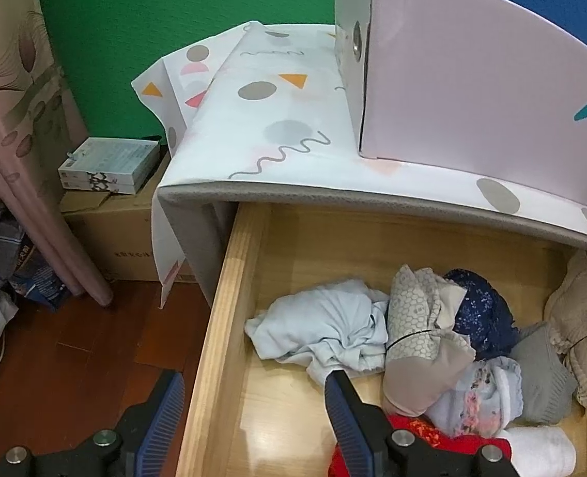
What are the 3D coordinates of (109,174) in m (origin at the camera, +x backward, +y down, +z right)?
(-0.493, -0.127, -0.322)

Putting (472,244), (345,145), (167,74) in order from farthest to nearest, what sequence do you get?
1. (167,74)
2. (472,244)
3. (345,145)

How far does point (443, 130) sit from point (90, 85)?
24.09 inches

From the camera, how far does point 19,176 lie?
0.992 ft

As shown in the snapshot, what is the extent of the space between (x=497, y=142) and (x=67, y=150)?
0.67m

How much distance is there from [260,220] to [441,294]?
0.517ft

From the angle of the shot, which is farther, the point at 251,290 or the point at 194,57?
the point at 194,57

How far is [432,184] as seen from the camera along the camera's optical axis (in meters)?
0.17

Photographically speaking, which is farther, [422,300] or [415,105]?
[422,300]

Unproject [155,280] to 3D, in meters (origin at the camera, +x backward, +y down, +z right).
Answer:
(-0.641, 0.086, -0.299)

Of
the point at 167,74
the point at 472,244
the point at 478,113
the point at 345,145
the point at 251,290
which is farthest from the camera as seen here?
the point at 167,74

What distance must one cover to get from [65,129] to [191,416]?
0.59 metres

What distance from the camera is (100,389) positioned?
0.49m

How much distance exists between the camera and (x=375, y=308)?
23.1cm

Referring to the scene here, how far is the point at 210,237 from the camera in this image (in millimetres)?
221

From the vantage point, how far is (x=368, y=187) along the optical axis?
6.45 inches

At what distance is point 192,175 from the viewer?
0.569ft

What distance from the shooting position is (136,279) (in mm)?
640

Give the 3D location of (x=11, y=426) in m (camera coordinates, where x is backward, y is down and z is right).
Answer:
(-0.408, 0.404, -0.640)

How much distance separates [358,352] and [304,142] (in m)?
0.14

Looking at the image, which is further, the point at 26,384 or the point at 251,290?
the point at 26,384

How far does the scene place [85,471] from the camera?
0.150 ft

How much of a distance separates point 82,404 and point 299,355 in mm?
552
